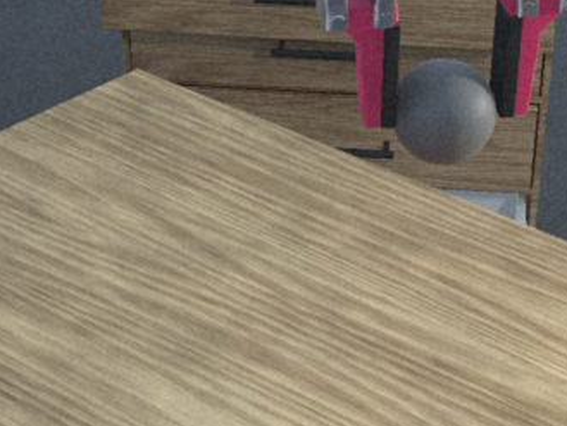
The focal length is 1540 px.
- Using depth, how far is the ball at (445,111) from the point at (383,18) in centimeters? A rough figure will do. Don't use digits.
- Four centimetres
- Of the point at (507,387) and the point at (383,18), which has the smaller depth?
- The point at (383,18)
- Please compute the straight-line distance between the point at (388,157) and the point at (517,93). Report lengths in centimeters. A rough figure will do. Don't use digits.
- One hundred thirty-nine centimetres
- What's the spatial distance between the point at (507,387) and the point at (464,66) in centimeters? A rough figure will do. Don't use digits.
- Thirty-one centimetres
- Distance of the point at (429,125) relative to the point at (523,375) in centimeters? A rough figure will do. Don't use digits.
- Thirty-two centimetres
